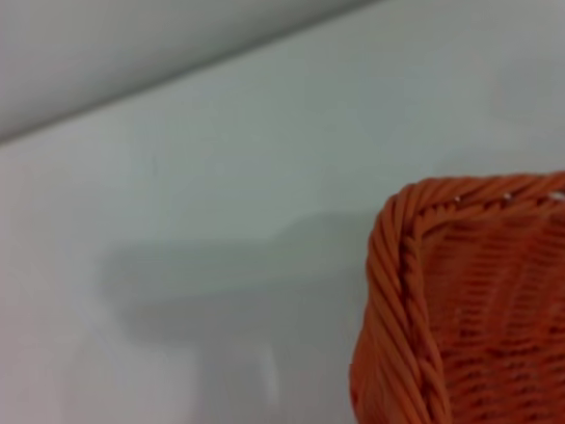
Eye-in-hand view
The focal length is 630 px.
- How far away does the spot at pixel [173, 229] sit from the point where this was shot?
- Its depth is about 350 mm.
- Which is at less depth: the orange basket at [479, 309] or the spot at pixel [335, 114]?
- the orange basket at [479, 309]
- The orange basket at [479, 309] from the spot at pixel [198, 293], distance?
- My estimate is 142 mm.
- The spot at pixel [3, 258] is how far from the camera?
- Roughly 341 mm.
